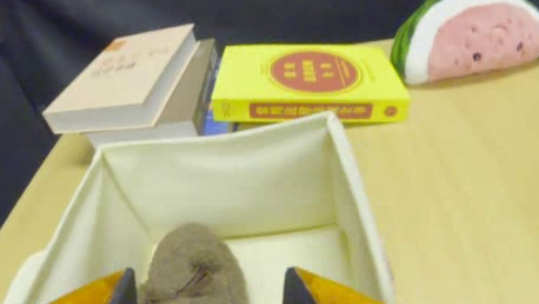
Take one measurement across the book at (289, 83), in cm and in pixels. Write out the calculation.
True span ≈ 25.6 cm
Opposite edges: (215, 83), (403, 83)
Span in the image = 403 - 215 = 188 px
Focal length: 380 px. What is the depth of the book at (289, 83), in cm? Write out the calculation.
Distance from the camera = focal length × true span / span in the image = 380 × 25.6 / 188 = 51.7 cm
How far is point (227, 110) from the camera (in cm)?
48.9
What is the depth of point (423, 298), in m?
0.235
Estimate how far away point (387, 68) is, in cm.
50.8
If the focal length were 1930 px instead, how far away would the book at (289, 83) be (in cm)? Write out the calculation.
Distance from the camera = focal length × true span / span in the image = 1930 × 25.6 / 188 = 262.8 cm
